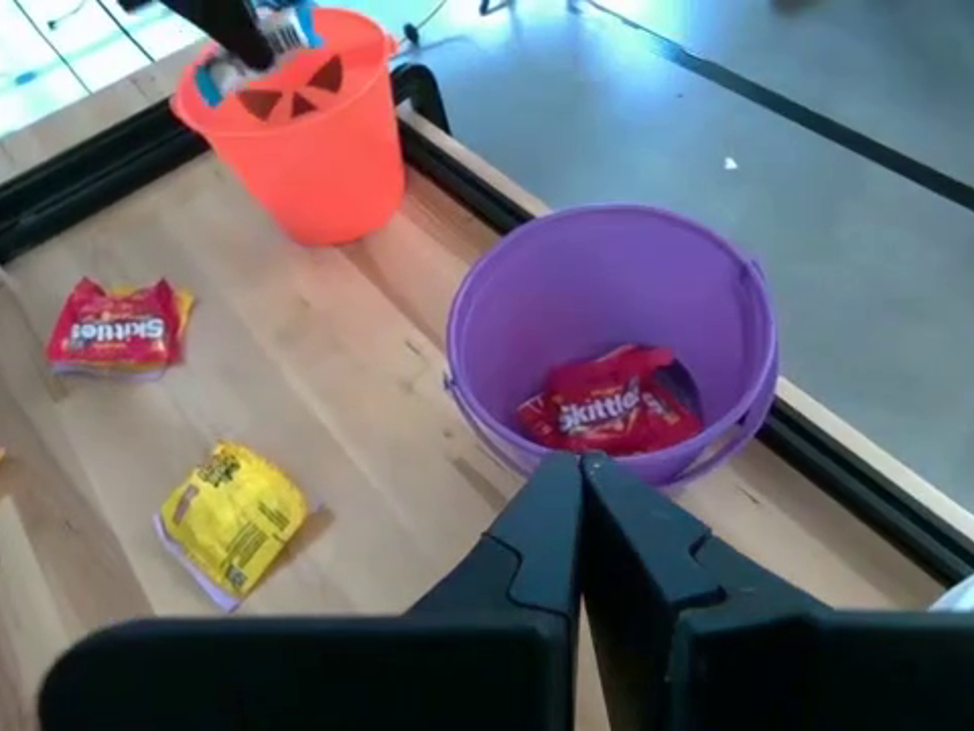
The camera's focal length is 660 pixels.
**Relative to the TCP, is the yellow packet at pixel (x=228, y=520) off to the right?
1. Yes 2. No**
2. No

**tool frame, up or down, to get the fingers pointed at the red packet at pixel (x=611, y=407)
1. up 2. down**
2. down

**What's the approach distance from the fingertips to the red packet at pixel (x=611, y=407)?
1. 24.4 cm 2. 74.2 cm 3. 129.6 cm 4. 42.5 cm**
1. 24.4 cm

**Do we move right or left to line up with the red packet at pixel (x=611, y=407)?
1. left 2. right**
2. right

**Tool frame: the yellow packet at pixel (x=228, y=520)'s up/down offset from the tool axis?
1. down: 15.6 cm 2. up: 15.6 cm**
1. down: 15.6 cm

